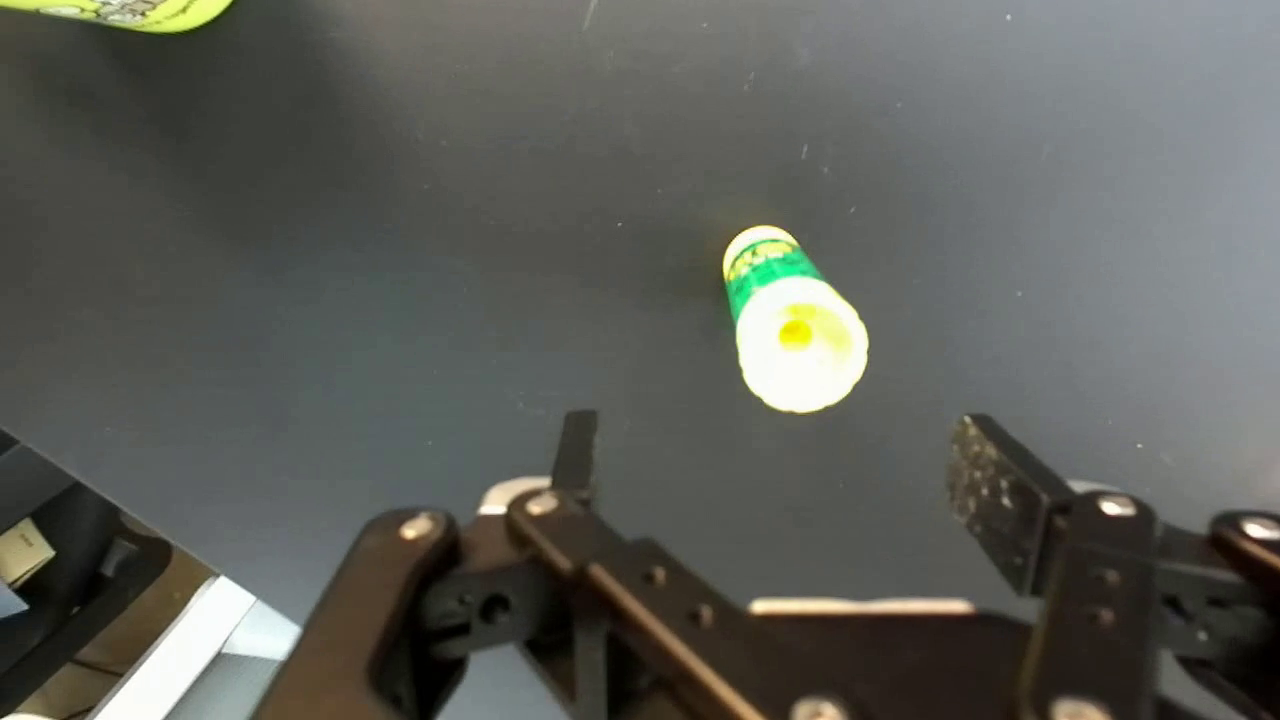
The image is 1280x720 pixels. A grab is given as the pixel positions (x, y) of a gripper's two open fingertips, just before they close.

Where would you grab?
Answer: [[704, 362], [875, 281]]

